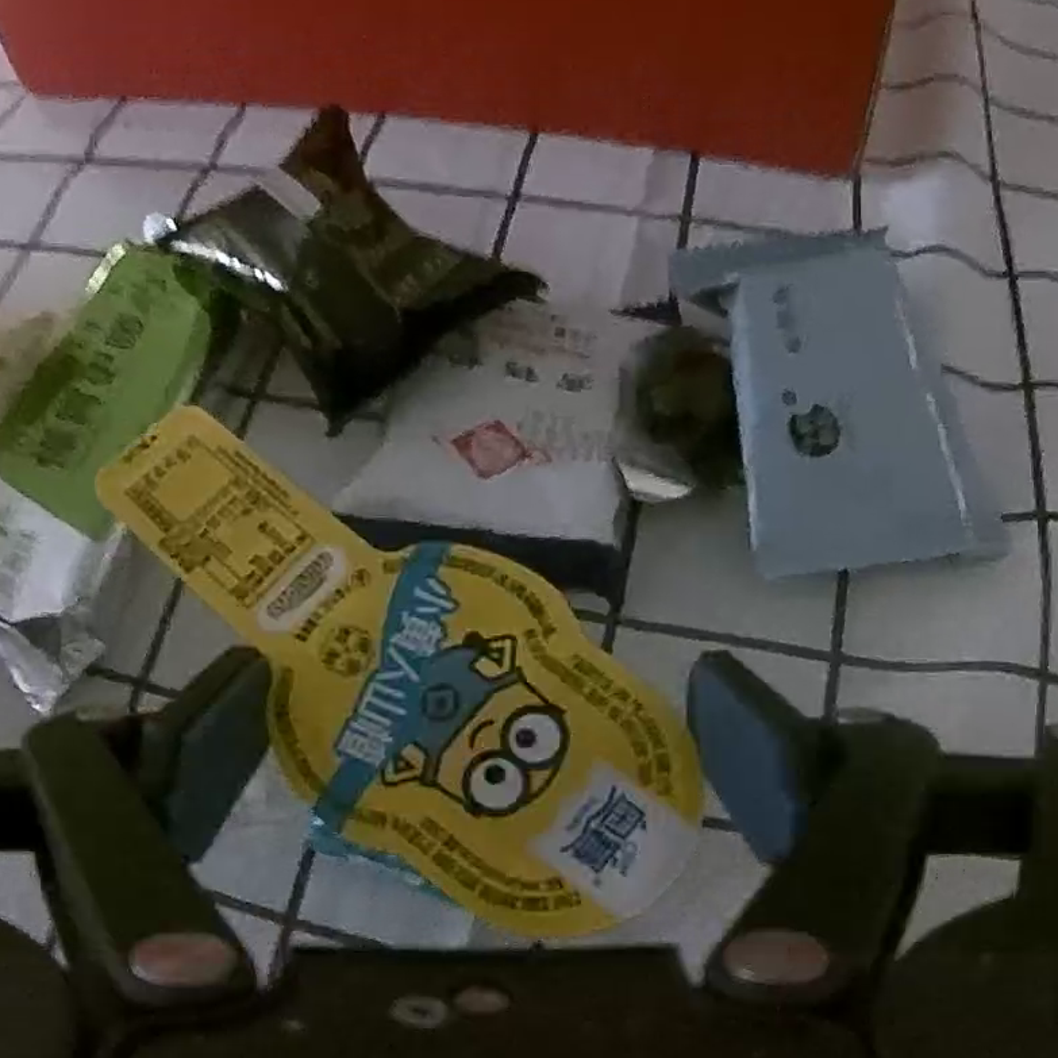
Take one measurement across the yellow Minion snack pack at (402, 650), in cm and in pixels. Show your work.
Actual size ≈ 4.5 cm
Edges: (314, 812), (459, 548)
Apparent size = √((459 − 314)² + (812 − 548)²) = 301 px
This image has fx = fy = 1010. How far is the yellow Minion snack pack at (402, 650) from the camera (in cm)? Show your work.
Depth = focal length × actual size ÷ apparent size = 1010 × 4.5 ÷ 301 = 15.1 cm
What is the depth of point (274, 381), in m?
0.245
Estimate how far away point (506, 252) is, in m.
0.263
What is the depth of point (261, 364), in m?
0.248
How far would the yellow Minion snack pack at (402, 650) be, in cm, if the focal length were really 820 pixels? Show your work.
Depth = focal length × actual size ÷ apparent size = 820 × 4.5 ÷ 301 = 12.3 cm
